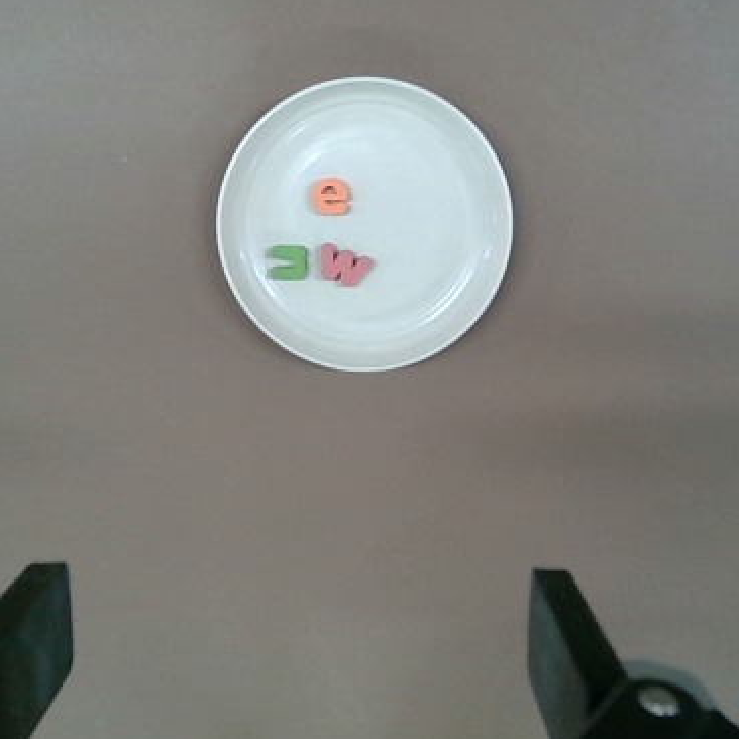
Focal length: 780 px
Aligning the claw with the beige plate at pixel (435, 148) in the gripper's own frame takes 6.6 cm to the right and 12.0 cm up.
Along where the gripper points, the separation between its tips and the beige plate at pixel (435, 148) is 38.1 cm.
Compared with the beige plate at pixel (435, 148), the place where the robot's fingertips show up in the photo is lower.
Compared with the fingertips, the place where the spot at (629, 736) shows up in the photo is lower.
